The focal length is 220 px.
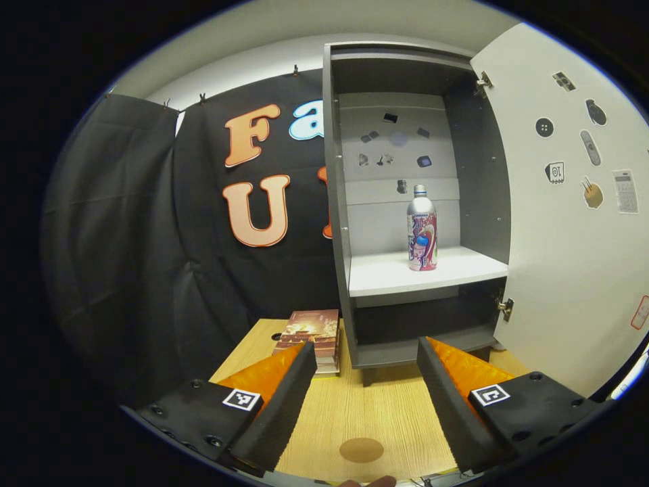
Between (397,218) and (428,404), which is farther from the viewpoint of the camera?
(397,218)

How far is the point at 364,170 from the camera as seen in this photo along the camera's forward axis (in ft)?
2.060

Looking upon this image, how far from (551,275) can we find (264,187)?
37.68 inches

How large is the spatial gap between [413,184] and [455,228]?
0.700ft

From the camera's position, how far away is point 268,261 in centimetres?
92.6

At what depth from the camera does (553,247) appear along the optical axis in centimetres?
19.7

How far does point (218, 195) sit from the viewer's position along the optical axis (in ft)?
2.983

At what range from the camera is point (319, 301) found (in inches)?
36.77

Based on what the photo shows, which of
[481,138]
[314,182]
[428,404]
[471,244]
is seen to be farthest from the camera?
[314,182]

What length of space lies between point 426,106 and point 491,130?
32.7 cm

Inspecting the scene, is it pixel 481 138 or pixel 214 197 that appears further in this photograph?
pixel 214 197

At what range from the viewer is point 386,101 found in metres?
0.566

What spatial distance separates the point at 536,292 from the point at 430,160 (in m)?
0.538

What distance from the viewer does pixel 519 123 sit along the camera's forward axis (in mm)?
215

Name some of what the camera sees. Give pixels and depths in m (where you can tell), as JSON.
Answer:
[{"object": "metal bottle", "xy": [422, 229], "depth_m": 0.410}, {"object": "grey cabinet", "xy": [335, 202], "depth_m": 0.355}, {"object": "wooden table", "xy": [363, 406], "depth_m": 0.393}, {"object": "round brown coaster", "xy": [361, 450]}]

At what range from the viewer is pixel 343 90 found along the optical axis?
55.0 cm

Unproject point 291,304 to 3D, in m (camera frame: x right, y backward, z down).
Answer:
(-0.162, -0.964, 0.314)

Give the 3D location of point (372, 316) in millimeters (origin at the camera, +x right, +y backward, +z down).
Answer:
(137, -620, 251)
